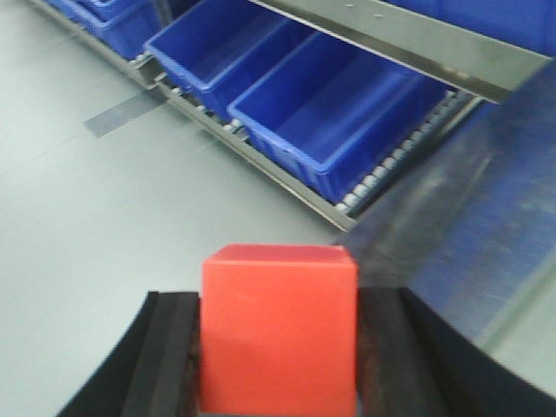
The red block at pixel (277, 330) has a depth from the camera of 107 mm.
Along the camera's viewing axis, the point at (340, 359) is 107 mm out.
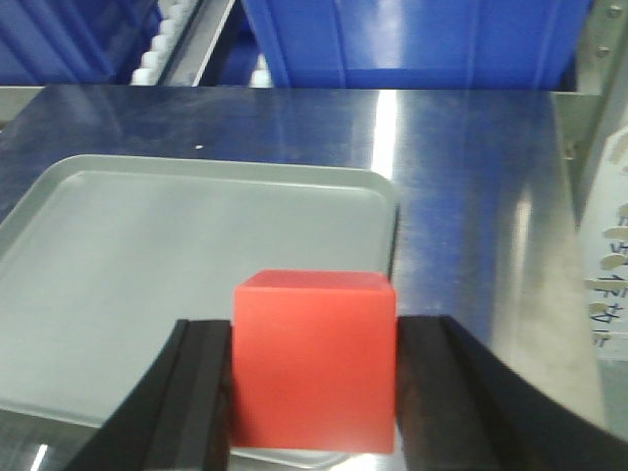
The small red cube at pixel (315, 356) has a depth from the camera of 104 mm.
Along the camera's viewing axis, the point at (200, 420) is 85 mm out.
